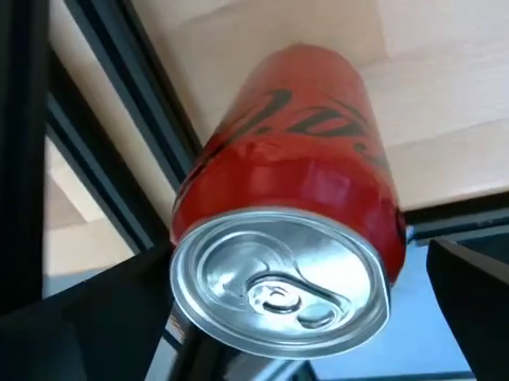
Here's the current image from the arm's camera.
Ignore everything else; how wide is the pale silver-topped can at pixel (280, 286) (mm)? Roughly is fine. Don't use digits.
fifty-four millimetres
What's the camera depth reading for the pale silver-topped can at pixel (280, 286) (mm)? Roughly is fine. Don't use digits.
eighty-six millimetres
